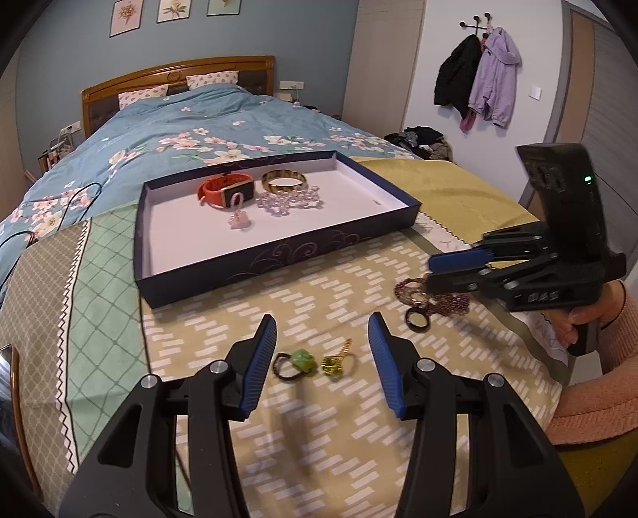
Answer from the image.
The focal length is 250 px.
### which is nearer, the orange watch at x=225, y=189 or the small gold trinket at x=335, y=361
The small gold trinket

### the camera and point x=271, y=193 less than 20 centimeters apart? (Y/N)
N

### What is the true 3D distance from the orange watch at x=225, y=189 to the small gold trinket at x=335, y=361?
21 centimeters

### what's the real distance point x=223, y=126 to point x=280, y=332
101 centimeters

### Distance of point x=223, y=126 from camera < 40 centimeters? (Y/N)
N

